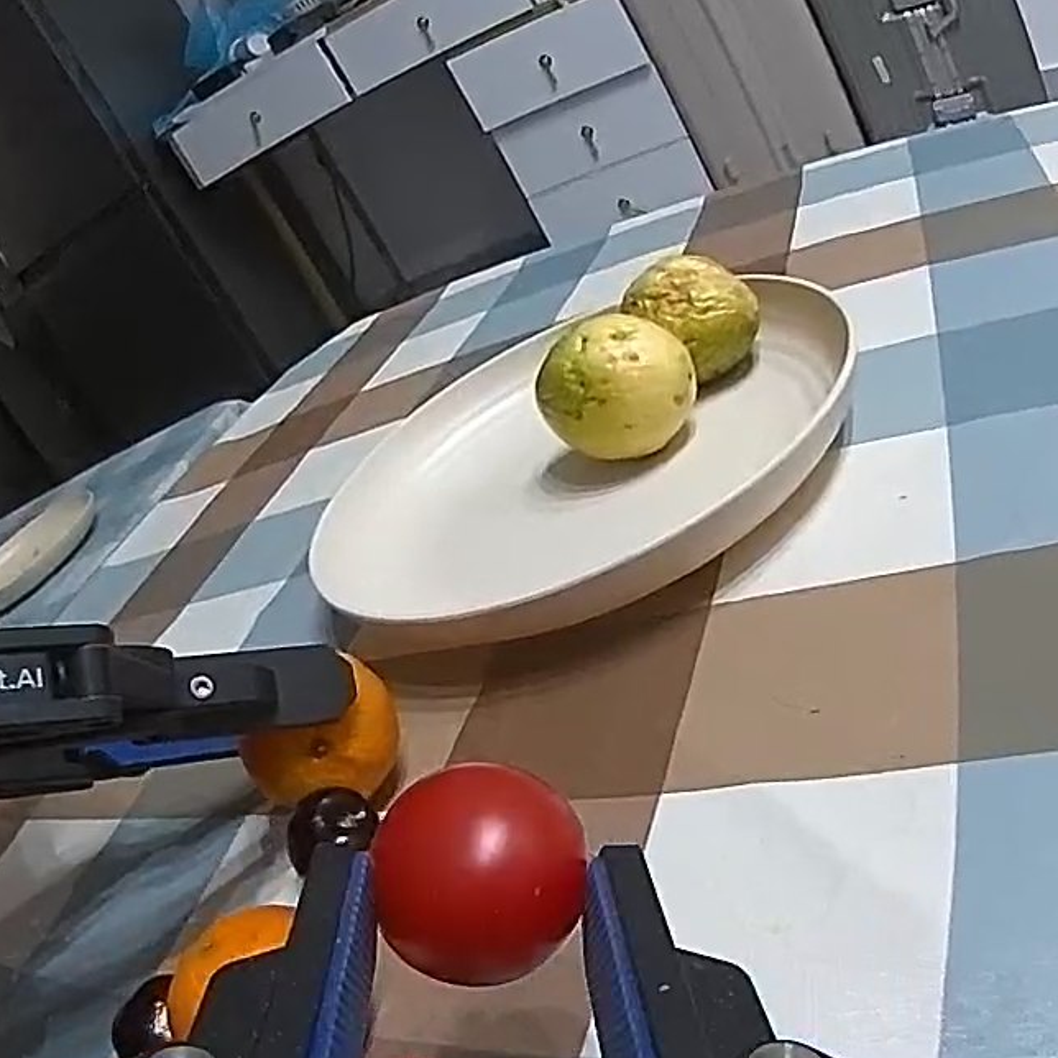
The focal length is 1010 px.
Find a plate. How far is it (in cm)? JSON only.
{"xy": [469, 531], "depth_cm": 35.9}
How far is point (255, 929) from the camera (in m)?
0.195
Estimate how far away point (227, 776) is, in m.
0.317
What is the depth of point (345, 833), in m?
0.231
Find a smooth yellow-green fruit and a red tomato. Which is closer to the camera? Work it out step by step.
Smooth yellow-green fruit: at (613, 383), depth ≈ 30.7 cm
Red tomato: at (477, 858), depth ≈ 12.2 cm
Compare the depths: 12.2 < 30.7
Answer: red tomato
